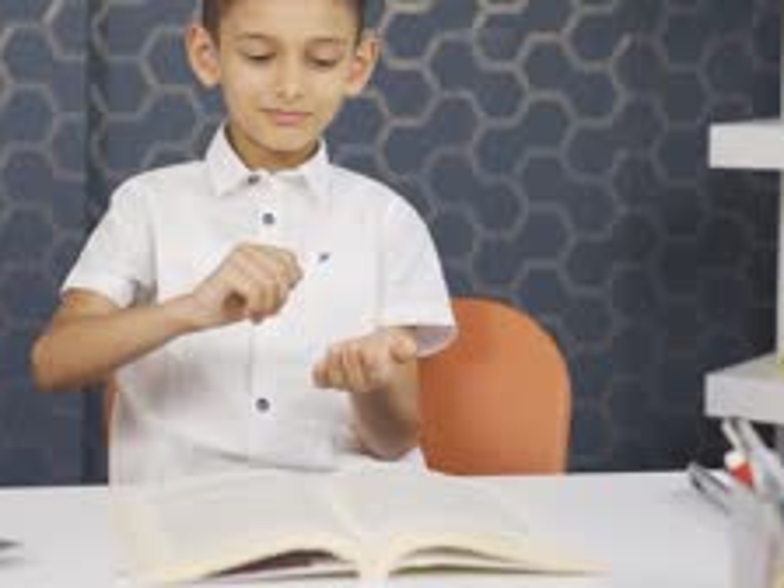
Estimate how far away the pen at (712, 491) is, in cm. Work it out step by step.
Edge pixels: (686, 467), (731, 501)
True size across the line of sight ≈ 4.7 cm
Size in pixels = sqrt((731 - 686)^2 + (501 - 467)^2) = 56 px
Focal length ≈ 2080 px
Depth = focal length * true size / size in pixels = 2080 * 4.7 / 56 = 174.6 cm
